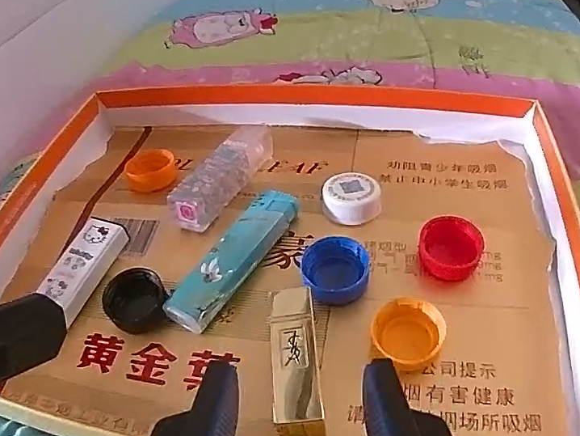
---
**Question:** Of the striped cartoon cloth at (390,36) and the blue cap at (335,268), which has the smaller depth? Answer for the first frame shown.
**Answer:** The blue cap.

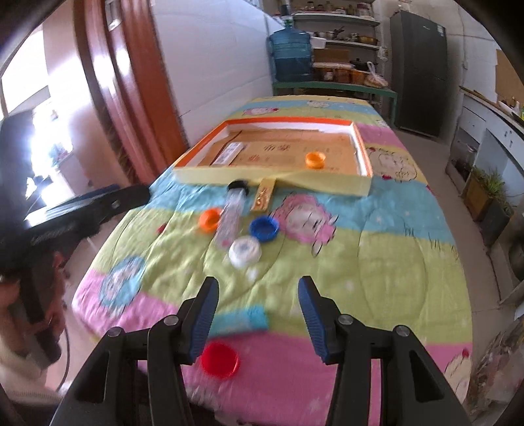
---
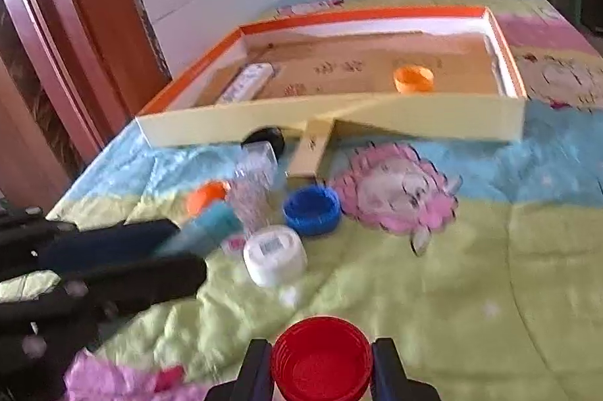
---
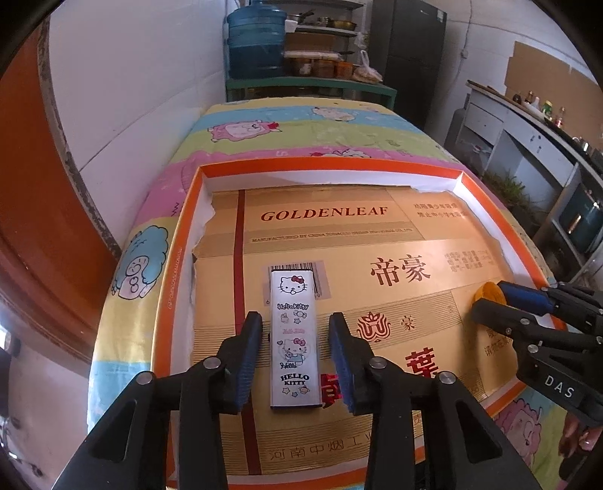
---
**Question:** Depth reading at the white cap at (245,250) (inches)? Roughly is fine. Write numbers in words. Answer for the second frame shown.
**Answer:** Eight inches.

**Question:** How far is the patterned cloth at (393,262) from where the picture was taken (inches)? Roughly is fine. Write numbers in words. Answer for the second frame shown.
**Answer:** Seven inches.

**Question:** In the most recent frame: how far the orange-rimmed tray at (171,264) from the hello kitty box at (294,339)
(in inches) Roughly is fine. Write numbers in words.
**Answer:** Three inches.

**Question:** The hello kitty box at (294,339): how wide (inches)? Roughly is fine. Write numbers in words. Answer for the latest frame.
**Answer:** One inch.

